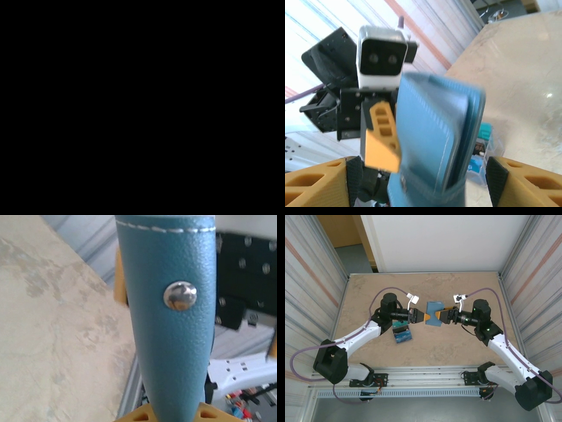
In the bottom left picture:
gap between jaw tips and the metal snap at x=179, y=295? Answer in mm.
57 millimeters.
